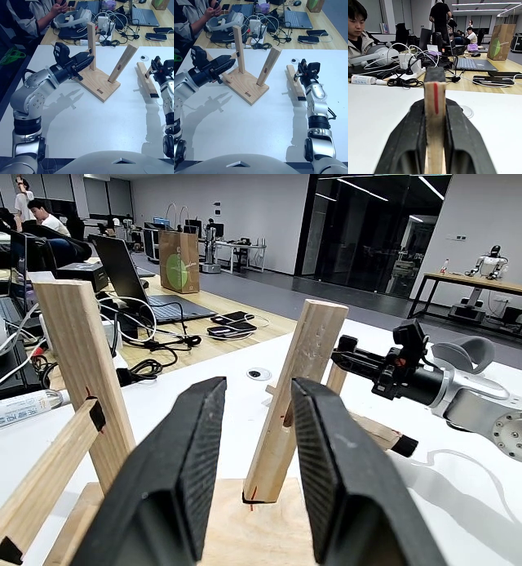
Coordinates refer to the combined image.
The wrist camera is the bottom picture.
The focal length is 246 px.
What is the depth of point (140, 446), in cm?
6.1
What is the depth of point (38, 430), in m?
0.356
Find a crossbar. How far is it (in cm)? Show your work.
Position in the image: (49, 479)
Endpoints: (32, 469), (63, 488)
Size in the image = sqrt((63 - 32)^2 + (488 - 469)^2) = 36 px
Real size: about 2.3 cm
Depth = focal length * real size / size in the image = 246 * 2.3 / 36 = 15.7 cm
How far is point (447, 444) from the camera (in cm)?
42.2
